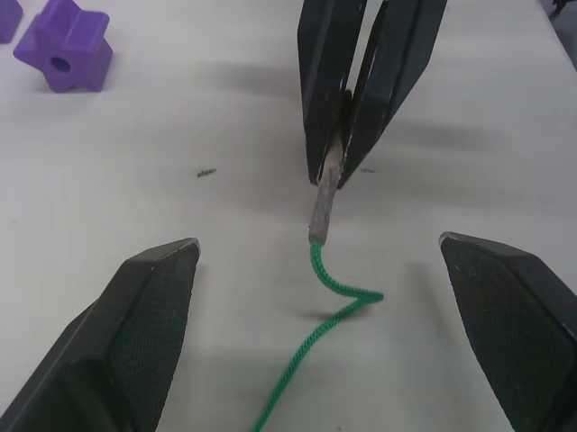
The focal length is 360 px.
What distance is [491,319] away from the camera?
7.6 cm

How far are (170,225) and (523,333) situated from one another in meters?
0.102

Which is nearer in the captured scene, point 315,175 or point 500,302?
point 500,302

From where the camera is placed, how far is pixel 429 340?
0.101 metres

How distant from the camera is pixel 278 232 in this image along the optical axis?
0.387ft

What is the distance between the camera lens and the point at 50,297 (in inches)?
4.26

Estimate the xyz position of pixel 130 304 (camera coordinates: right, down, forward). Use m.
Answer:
(-0.028, 0.016, 0.062)

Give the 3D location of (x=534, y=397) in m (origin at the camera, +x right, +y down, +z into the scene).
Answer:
(0.045, 0.033, 0.063)

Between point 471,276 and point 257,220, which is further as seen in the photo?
point 257,220

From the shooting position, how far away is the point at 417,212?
121mm

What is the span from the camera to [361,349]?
10.0cm

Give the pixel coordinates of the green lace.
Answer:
(334, 283)

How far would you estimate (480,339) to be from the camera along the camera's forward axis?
8.1 centimetres

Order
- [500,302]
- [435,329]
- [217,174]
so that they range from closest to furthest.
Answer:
[500,302], [435,329], [217,174]

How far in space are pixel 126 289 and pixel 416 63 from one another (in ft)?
0.274

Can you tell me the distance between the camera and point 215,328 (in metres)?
0.103

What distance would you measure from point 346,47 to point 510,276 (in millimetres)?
64

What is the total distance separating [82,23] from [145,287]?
0.142 m
